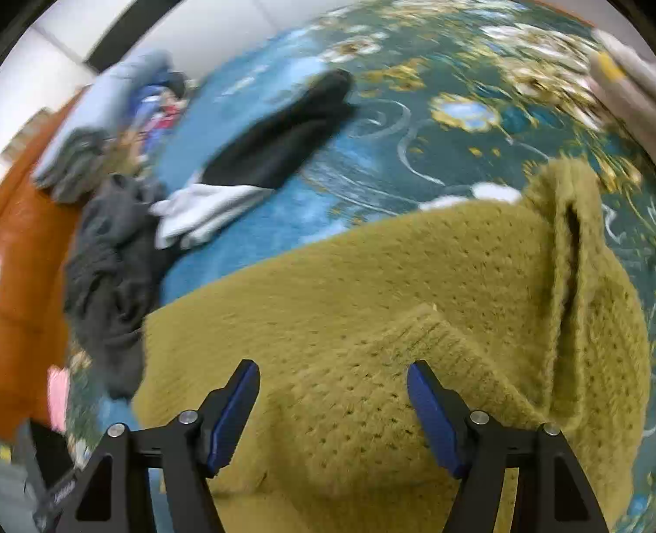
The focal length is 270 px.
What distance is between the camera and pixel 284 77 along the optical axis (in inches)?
19.51

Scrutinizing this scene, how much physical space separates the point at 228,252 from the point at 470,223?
9.69 inches

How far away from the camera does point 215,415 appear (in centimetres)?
7.2

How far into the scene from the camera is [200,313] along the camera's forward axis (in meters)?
0.216

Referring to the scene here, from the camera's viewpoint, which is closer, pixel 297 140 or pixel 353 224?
pixel 353 224

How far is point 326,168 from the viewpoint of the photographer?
275 mm

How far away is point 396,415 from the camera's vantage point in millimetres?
101

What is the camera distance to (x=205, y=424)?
68 mm

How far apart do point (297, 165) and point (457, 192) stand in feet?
0.595

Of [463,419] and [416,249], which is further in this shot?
[416,249]

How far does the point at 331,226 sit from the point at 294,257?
0.194 feet

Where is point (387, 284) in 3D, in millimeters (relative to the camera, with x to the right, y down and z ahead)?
(35, 11, 157)

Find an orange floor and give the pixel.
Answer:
(15, 246)

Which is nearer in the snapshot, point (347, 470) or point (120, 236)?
point (347, 470)

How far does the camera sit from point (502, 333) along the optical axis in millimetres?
118

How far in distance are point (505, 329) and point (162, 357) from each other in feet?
0.912

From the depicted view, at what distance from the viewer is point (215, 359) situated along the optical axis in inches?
7.30

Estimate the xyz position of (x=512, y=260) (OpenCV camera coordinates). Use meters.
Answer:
(0.105, -0.006, 0.126)

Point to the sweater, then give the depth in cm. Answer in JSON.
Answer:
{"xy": [369, 291], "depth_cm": 16.0}
